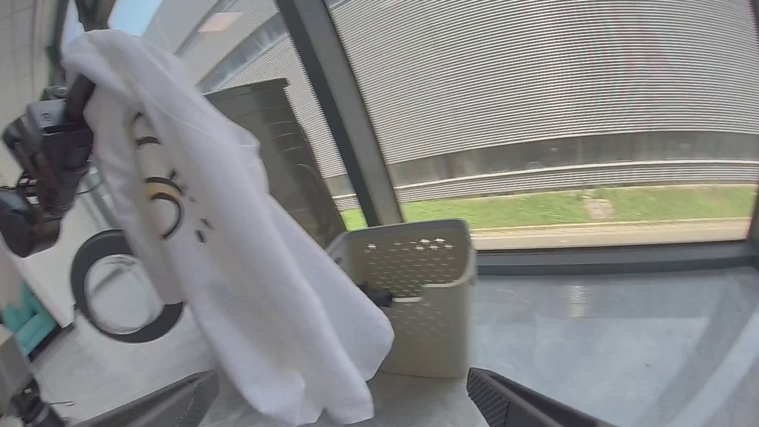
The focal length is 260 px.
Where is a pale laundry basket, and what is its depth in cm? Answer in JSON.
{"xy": [423, 262], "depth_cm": 73.8}
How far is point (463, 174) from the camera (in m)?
0.787
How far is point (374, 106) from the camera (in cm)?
77.8
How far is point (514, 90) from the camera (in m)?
0.575
